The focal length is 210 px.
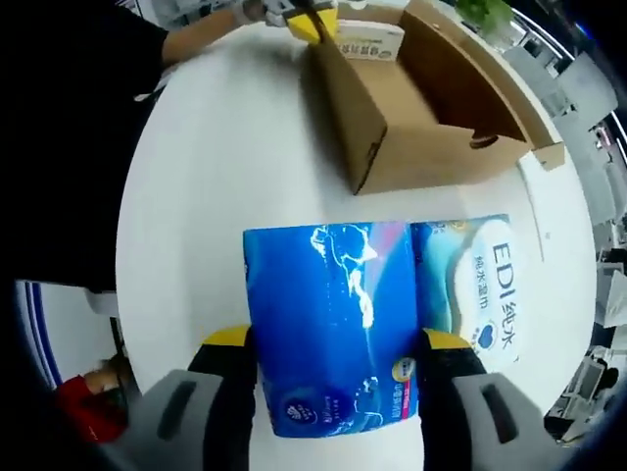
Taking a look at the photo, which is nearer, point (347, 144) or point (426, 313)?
point (426, 313)

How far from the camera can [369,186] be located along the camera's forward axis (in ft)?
0.524

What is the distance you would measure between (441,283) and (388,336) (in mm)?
47

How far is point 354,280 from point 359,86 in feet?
0.364

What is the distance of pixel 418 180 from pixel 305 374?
0.165 metres

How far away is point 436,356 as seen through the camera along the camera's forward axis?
7.6 centimetres

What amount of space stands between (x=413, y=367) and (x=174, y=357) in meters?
0.216

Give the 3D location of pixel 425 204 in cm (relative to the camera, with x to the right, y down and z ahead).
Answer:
(9.4, -3.5, 18.4)

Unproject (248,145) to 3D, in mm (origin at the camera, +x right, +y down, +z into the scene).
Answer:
(-83, -97, 186)

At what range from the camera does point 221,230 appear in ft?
0.554

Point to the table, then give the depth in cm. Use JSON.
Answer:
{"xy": [224, 158], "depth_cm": 18.2}

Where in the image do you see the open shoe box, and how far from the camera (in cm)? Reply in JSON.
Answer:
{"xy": [421, 108], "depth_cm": 20.3}

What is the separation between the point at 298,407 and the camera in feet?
0.281

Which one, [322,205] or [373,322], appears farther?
[322,205]

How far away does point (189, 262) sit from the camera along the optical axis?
161mm

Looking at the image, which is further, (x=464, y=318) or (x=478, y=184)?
(x=478, y=184)

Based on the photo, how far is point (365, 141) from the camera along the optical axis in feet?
0.386

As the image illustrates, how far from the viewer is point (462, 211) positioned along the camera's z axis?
0.186 meters

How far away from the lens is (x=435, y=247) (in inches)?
4.57
